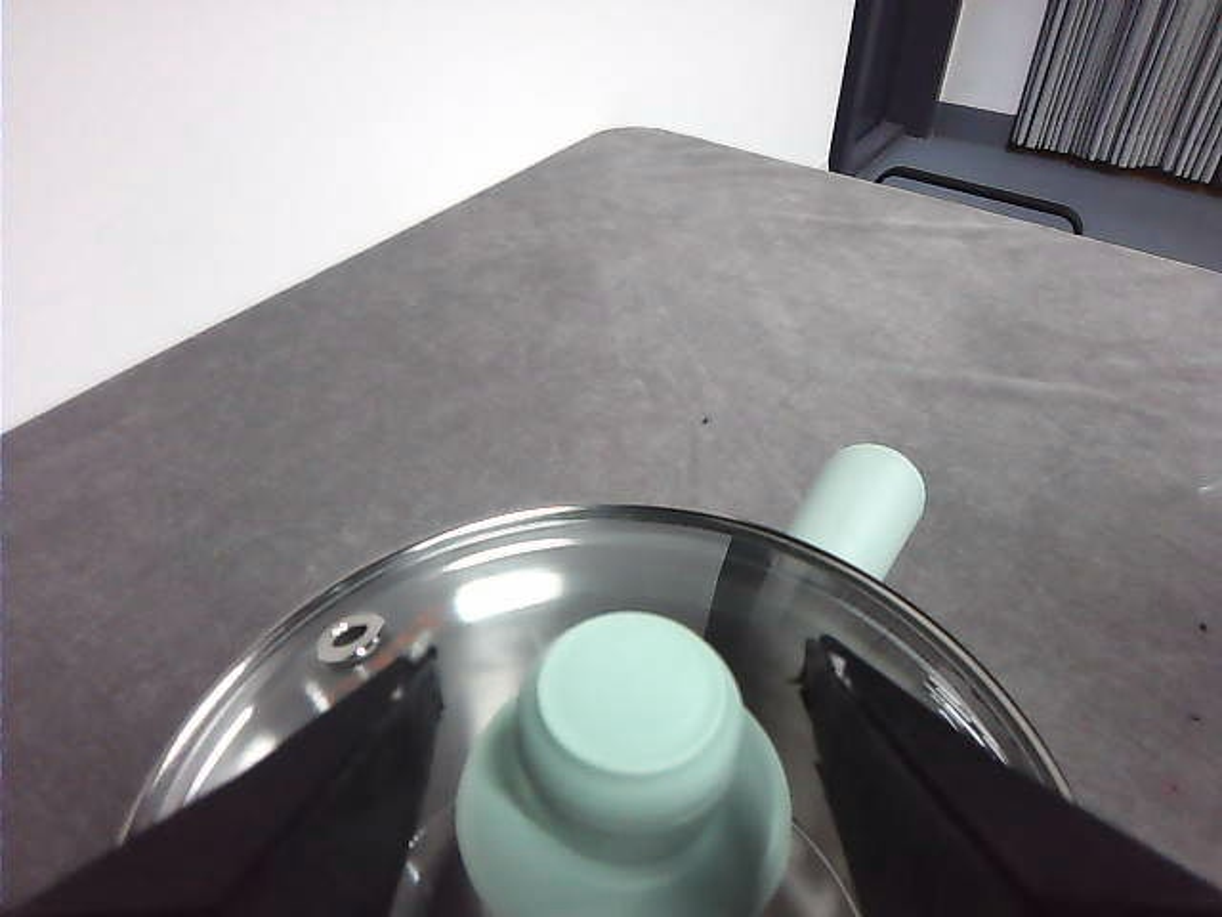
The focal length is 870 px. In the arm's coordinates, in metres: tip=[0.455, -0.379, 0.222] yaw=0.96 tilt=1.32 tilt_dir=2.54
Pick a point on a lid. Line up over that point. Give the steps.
Lid: at (489, 591)
Where the gripper would land: (632, 667)
Gap right in the picture: about -0.033 m
Gap up in the picture: about 0.060 m
Picture right, in the arm's axes = (cos(yaw), sin(yaw)) = (cos(0.96), sin(0.96)) = (0.574, 0.819)
Picture up, in the arm's axes = (-sin(yaw), cos(yaw)) = (-0.819, 0.574)
Move = gap right * picture right + gap up * picture up = -0.033 * (0.574, 0.819) + 0.060 * (-0.819, 0.574) = (-0.068, 0.007) m
Target = tip + move = (0.455, -0.379) + (-0.068, 0.007) = (0.387, -0.372) m
Length of the move = sqrt((-0.068)^2 + 0.007^2) = 0.068 m
Lined up before moving (within 0.02 m)? 0.068 >= 0.02, so no
